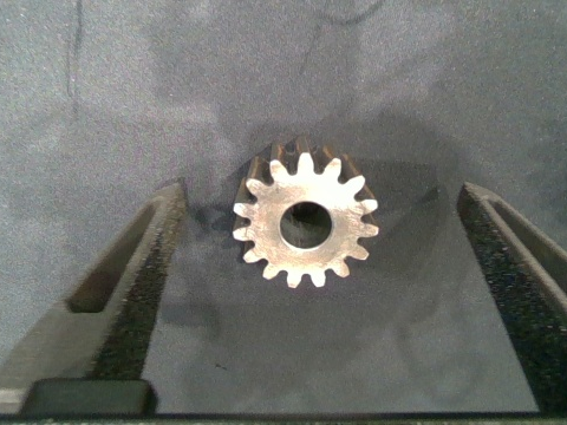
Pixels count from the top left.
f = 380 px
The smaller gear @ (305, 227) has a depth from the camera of five inches.
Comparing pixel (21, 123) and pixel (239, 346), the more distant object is pixel (239, 346).
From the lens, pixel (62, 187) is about five inches away.
